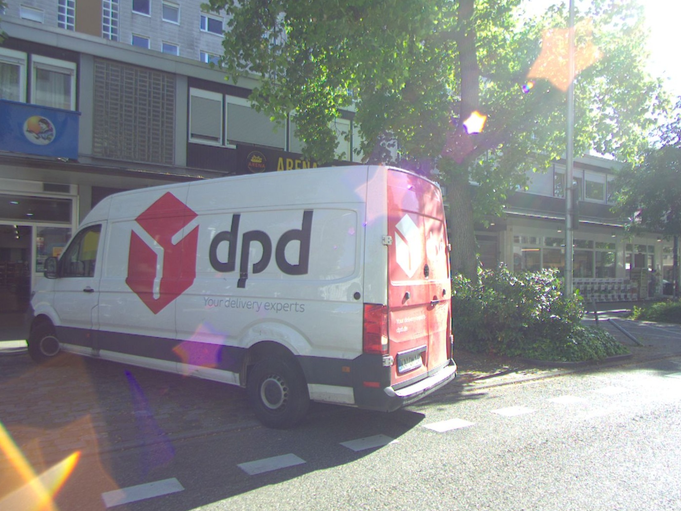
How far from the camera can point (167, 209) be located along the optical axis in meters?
5.75

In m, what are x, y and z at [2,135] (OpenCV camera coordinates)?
(-6.95, -2.38, 9.64)

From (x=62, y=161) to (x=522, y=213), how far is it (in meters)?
16.0

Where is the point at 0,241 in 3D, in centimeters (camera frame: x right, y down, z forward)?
(-1981, -75, 2725)

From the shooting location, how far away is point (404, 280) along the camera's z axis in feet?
15.2

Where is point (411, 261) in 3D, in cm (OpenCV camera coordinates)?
(70, 6, 487)

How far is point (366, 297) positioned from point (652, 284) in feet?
98.0

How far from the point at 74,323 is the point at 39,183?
7057 millimetres

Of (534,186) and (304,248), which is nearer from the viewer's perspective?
(304,248)

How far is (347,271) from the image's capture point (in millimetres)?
4458

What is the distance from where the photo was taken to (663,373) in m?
7.41

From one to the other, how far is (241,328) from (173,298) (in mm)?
1051

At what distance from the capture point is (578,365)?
26.7 ft

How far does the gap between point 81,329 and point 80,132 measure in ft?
26.0

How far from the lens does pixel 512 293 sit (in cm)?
935

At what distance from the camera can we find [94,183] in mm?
13008

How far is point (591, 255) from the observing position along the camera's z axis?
84.4 feet

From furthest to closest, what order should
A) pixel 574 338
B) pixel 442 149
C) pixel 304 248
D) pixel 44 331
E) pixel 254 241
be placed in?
pixel 442 149
pixel 574 338
pixel 44 331
pixel 254 241
pixel 304 248

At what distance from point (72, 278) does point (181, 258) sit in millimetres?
2244

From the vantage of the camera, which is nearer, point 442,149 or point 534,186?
point 442,149

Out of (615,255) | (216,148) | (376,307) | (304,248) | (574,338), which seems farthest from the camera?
(615,255)

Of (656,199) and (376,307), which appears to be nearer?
(376,307)

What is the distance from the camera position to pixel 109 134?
12825 millimetres
